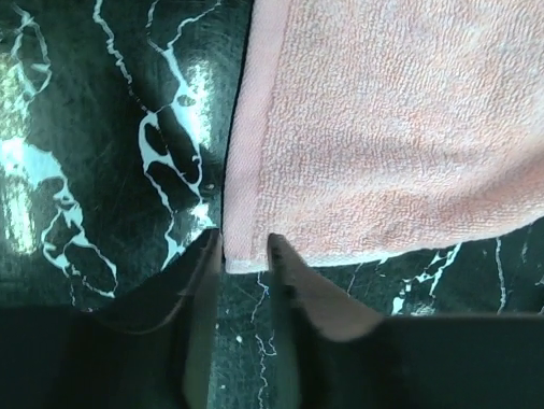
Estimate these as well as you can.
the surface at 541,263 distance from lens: 27.4 centimeters.
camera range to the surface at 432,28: 18.3 centimeters.
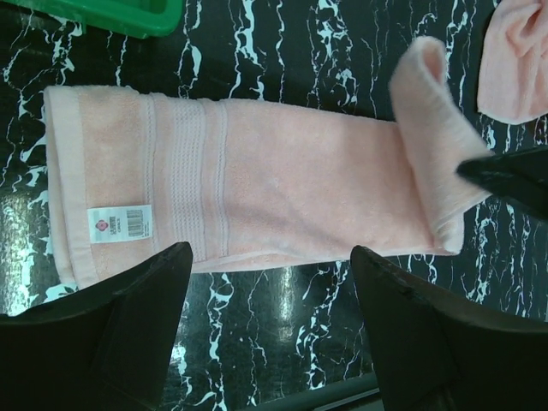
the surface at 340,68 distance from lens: 39.2 centimeters.
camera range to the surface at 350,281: 42.5 centimeters.
